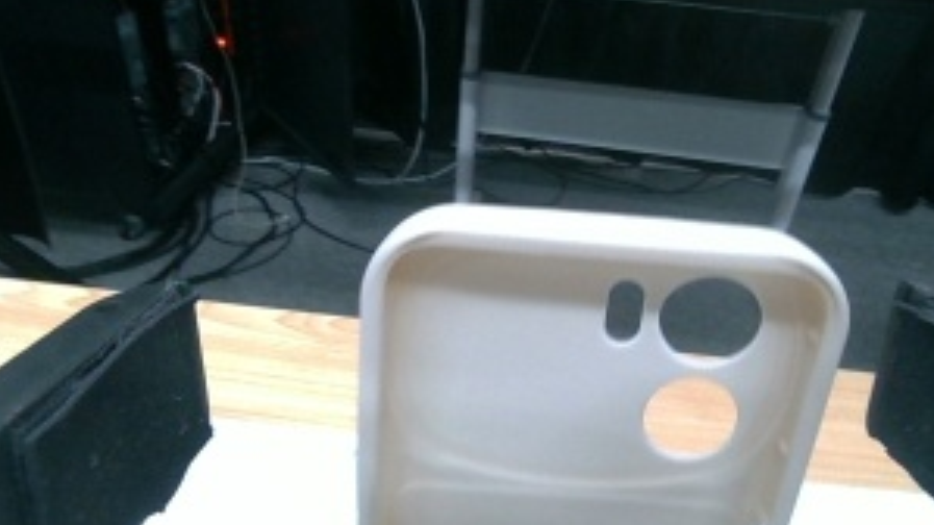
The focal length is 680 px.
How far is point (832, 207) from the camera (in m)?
1.965
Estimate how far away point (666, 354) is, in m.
0.127
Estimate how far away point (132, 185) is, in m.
1.531
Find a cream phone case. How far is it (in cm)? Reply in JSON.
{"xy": [570, 439], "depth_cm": 13.3}
